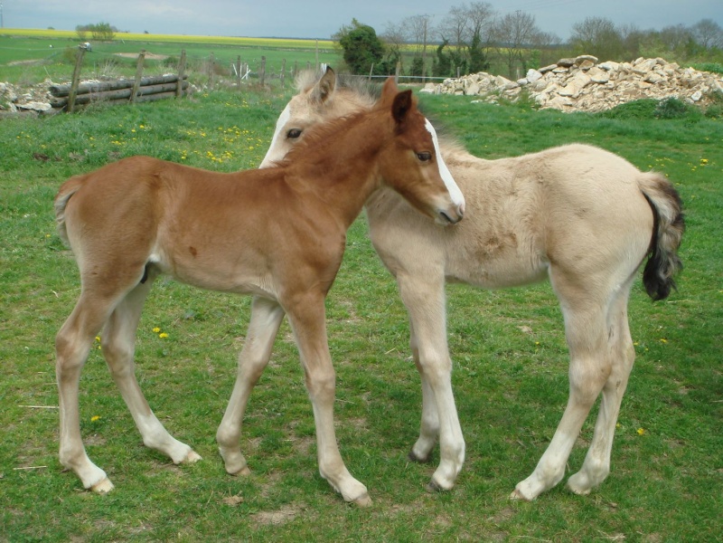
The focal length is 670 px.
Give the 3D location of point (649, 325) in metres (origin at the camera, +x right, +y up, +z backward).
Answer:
(2.63, -0.49, -6.14)

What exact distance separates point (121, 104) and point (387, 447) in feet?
46.7

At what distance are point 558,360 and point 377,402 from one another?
1669 millimetres

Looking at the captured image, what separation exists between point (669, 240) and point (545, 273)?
0.68 metres

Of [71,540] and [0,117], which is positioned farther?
[0,117]

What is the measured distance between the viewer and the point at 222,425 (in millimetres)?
3740

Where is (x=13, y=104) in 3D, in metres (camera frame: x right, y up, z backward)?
(-7.41, 3.55, -14.27)

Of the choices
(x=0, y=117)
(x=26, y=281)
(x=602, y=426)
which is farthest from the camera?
(x=0, y=117)

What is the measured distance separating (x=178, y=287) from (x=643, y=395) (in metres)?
4.21

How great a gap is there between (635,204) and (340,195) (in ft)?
5.15

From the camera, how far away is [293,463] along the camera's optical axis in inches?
152

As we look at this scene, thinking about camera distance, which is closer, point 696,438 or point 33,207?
point 696,438

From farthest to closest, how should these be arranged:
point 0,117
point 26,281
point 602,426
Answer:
1. point 0,117
2. point 26,281
3. point 602,426

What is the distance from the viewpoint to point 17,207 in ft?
26.3

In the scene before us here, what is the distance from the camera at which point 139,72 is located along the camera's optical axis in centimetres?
1694

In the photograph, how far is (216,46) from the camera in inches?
2633

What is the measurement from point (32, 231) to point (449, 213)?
558cm

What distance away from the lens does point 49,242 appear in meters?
7.09

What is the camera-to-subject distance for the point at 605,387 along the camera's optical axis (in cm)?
386

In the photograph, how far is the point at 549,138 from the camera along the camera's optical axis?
1552 centimetres

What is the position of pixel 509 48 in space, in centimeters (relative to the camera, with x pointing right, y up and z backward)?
(900, 1356, -4088)

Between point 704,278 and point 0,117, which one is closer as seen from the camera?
point 704,278

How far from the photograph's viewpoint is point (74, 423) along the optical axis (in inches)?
137
